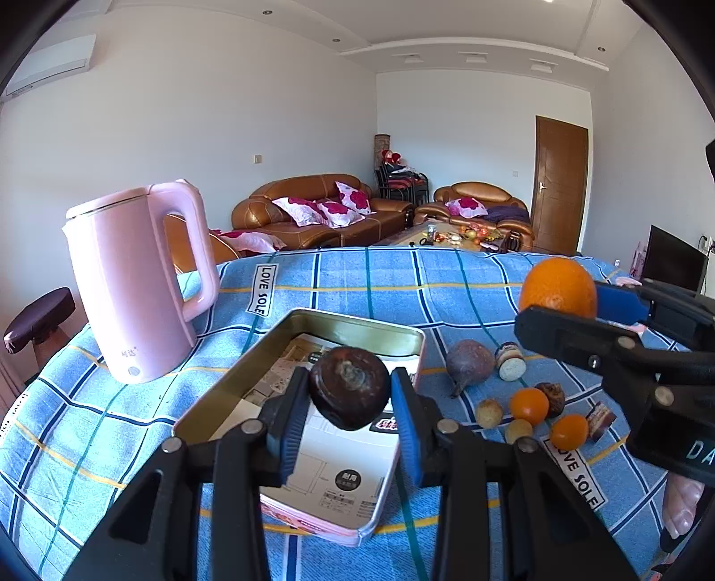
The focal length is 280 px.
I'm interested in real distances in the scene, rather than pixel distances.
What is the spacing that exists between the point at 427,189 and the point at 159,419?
14.276ft

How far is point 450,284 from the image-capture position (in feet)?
1.299

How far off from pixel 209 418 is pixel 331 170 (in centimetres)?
355.8

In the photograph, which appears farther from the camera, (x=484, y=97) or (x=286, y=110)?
(x=484, y=97)

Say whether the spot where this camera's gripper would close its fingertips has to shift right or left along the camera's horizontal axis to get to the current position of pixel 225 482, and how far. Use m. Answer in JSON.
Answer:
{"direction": "left", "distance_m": 0.031}

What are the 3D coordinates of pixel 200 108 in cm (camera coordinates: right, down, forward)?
(-127.1, -168.0, 161.7)

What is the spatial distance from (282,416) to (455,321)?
0.319m

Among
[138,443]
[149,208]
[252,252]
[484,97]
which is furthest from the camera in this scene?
[484,97]

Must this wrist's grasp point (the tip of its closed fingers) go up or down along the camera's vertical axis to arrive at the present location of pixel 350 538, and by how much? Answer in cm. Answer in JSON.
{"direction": "down", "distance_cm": 9.1}

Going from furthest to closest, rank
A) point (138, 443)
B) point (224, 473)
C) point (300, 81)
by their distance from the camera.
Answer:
point (300, 81) > point (138, 443) > point (224, 473)

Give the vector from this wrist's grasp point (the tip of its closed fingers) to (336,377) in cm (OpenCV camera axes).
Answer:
(-0.5, -0.5, -2.1)

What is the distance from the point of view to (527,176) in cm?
306.0

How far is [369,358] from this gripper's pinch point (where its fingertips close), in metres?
0.019

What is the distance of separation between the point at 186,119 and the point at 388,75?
350.9cm

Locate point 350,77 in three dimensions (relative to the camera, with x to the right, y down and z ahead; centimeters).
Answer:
(1.0, -334.3, 296.0)

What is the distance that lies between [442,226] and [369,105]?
286.4 cm

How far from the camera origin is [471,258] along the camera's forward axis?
0.423m

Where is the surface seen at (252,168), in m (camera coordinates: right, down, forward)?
(-0.948, -1.335, 2.296)

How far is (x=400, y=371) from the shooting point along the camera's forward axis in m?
0.113

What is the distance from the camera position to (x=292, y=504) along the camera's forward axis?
0.495 feet

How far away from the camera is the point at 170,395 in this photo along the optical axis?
0.222 m

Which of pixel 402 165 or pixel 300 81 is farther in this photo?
pixel 402 165

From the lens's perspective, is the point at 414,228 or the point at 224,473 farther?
the point at 414,228

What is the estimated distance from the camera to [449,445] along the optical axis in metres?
0.070

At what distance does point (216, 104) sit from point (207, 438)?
2.660 meters

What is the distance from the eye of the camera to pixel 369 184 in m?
3.949

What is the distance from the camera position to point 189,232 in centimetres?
25.8
